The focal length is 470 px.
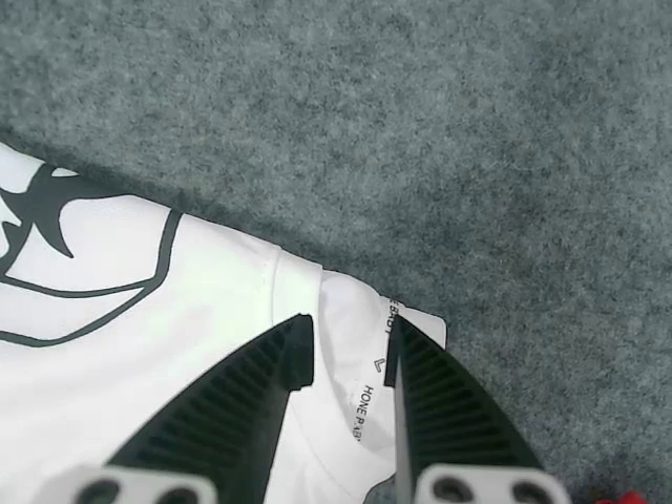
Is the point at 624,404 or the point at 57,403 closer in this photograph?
the point at 57,403

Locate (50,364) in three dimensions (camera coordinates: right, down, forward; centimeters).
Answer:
(-11.1, 4.2, 17.9)

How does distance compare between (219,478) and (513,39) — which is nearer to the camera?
(219,478)

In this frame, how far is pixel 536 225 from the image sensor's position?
0.689 ft

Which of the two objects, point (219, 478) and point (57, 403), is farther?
point (57, 403)

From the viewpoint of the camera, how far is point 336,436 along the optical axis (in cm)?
18.3

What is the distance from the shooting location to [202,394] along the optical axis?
0.097m

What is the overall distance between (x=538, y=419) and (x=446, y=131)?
13.5cm

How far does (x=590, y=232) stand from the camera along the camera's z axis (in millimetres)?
214

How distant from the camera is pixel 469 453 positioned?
8.4 centimetres

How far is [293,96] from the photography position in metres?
0.193

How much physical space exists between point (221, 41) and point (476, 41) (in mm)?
106

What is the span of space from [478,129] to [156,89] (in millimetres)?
133

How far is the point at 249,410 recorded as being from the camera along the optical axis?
0.313ft

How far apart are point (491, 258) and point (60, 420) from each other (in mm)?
185

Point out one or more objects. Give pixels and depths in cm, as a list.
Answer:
- neck label (370, 394): 18.6 cm

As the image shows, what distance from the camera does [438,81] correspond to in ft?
0.660

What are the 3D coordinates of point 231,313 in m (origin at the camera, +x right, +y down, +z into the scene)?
(-0.045, 0.024, 0.184)
